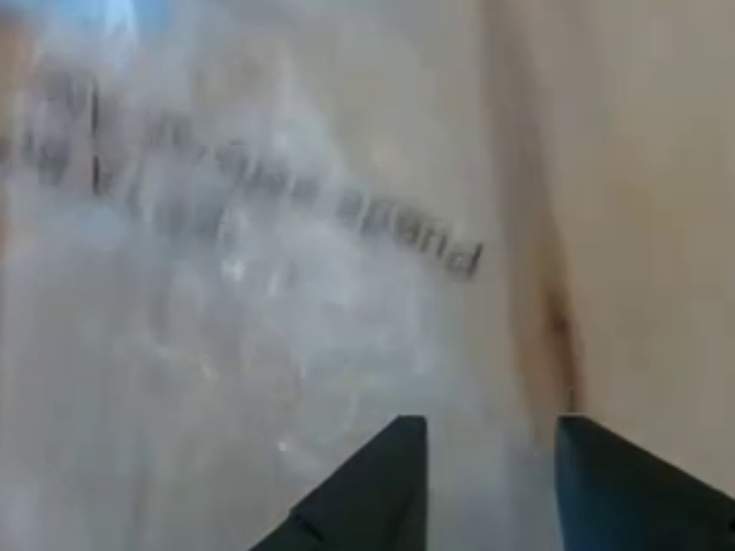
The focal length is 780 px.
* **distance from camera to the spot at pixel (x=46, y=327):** 11.8 cm
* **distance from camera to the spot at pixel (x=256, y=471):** 11.2 cm
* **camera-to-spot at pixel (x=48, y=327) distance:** 11.8 cm
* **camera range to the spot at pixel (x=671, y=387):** 11.9 cm
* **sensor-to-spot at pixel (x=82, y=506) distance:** 10.9 cm
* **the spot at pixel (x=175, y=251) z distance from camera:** 12.3 cm
